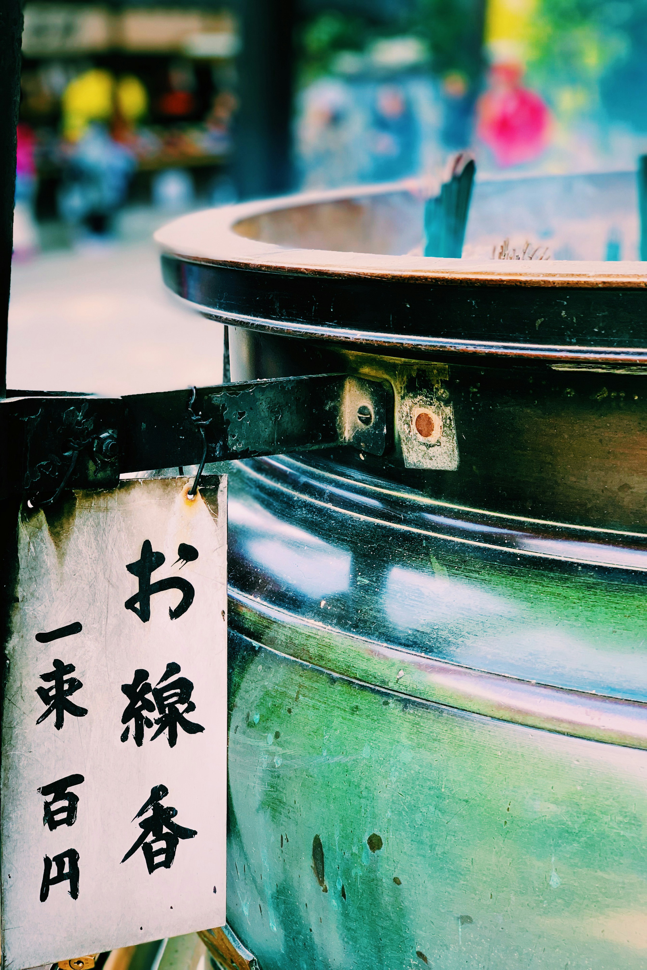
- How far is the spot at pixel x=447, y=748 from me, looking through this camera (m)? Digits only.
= 0.902
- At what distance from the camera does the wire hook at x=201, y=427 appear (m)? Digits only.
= 0.910
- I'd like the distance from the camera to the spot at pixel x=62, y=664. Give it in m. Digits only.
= 0.912
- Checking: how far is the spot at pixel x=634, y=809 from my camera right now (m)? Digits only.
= 0.891
